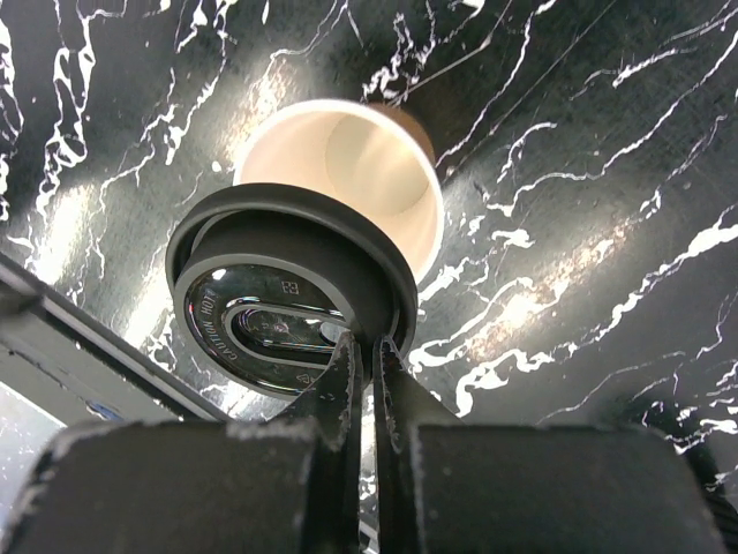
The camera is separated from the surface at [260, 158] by 18.8 cm.
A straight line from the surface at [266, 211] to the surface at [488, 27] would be 15.9 cm long.
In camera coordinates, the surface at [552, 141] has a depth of 23.5 cm.
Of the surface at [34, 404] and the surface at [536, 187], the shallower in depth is the surface at [536, 187].
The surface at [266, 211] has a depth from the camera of 13.3 cm.
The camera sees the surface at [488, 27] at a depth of 21.7 cm.
